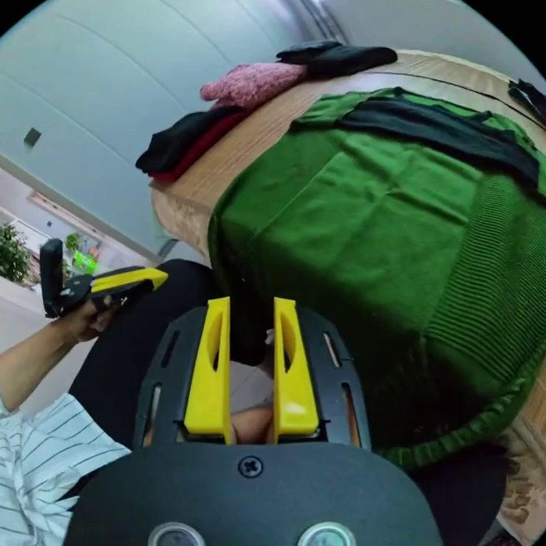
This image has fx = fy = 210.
**Could you estimate how far point (391,333) is from the camera in cm? Answer in JSON.**
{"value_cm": 18.3}

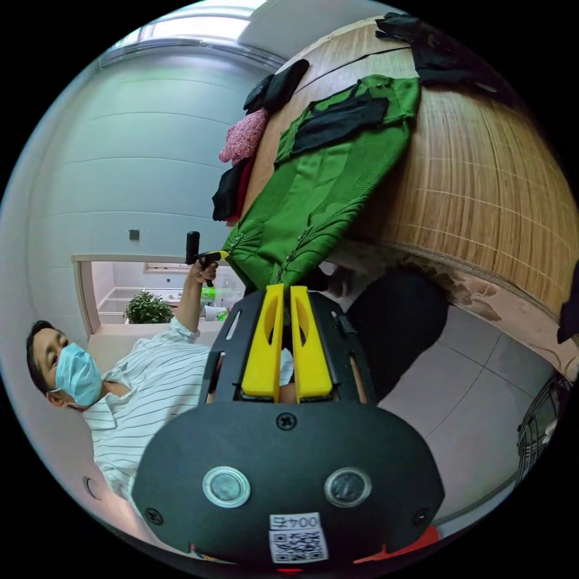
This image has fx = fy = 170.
**Could you estimate how far point (339,382) is from the camera in cm? Answer in JSON.**
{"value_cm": 6.2}

